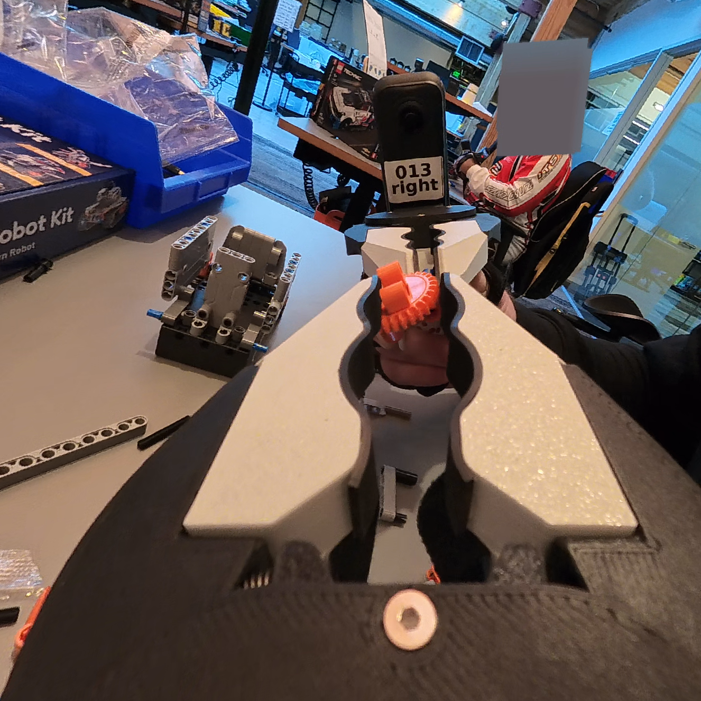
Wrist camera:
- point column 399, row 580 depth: 23 cm
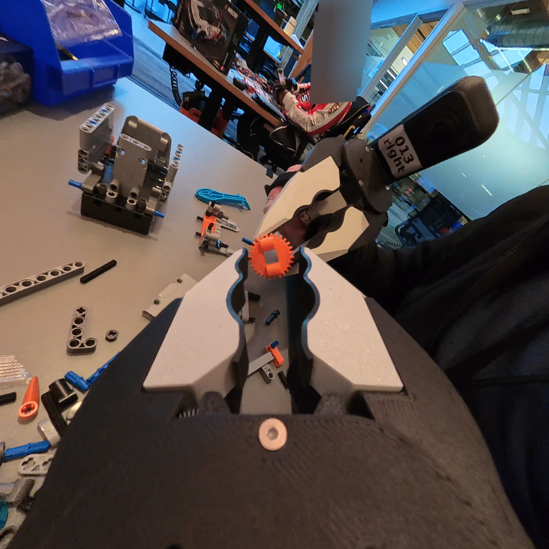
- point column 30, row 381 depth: 13 cm
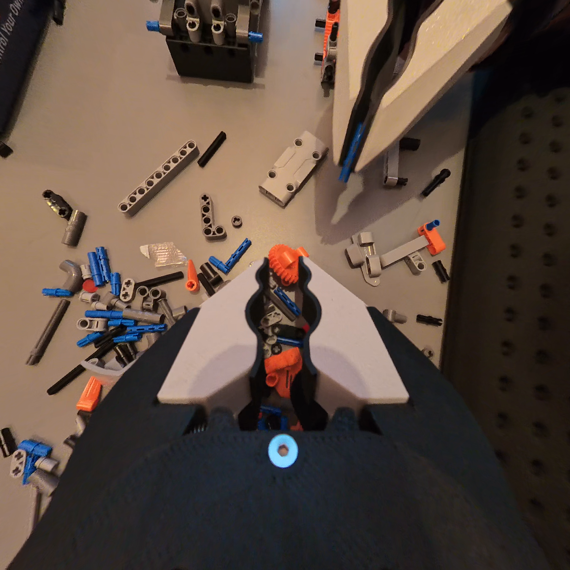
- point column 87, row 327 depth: 15 cm
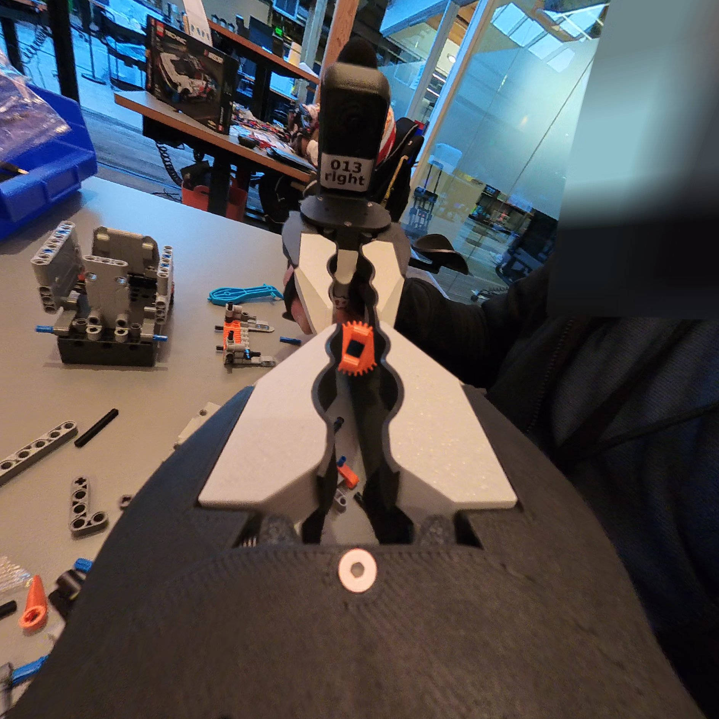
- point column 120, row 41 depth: 373 cm
